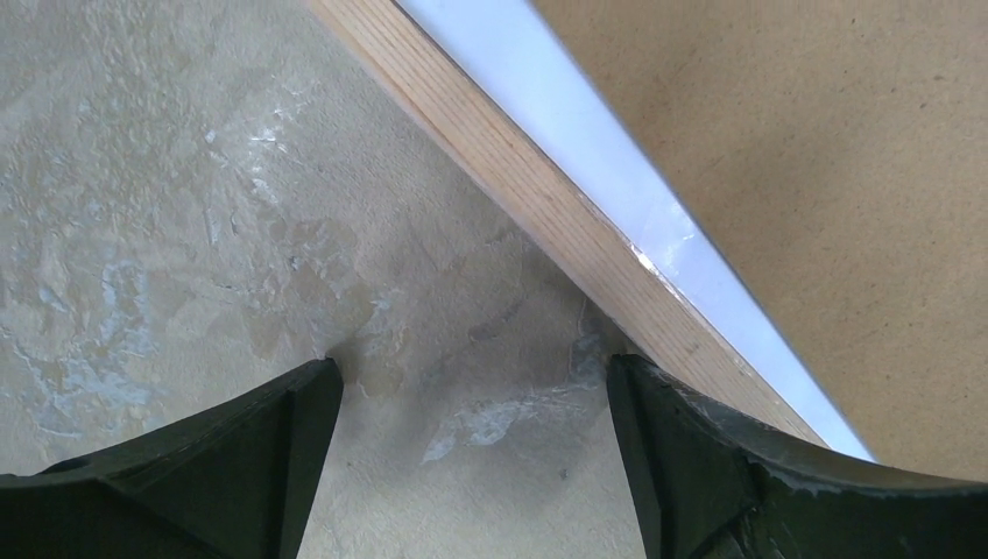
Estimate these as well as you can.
depth at the brown hardboard sheet @ (801, 107) (mm) = 127
hand lateral shift for the brown hardboard sheet @ (801, 107) (mm; positive means left) = -84
